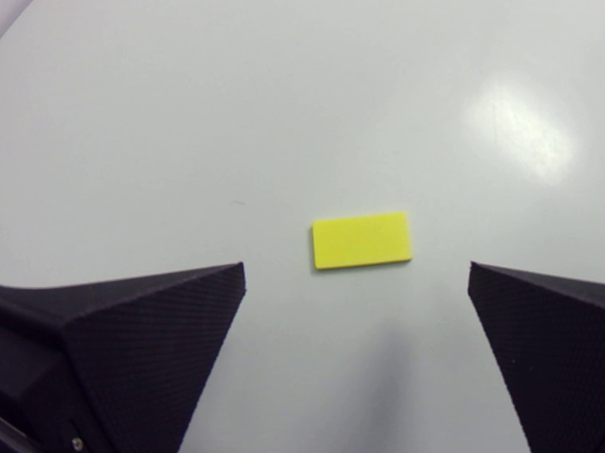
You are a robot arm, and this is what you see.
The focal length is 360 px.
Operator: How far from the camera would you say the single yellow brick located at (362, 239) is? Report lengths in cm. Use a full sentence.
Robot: The z-distance from the camera to the single yellow brick located at (362, 239) is 15.5 centimeters.
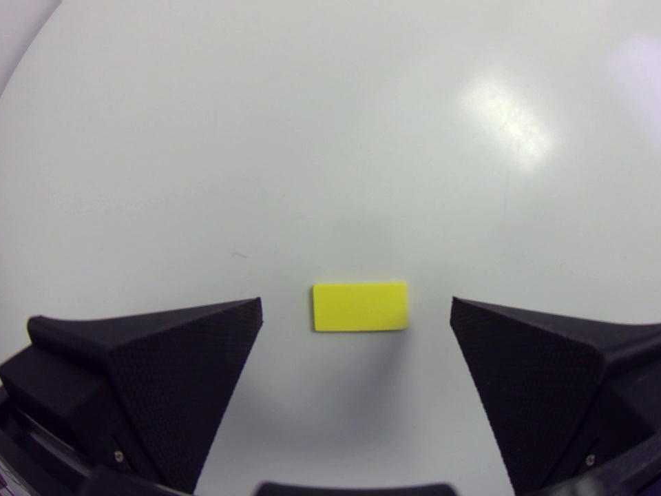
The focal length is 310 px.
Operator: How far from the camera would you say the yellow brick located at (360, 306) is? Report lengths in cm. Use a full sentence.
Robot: The z-distance from the camera to the yellow brick located at (360, 306) is 13.8 centimeters.
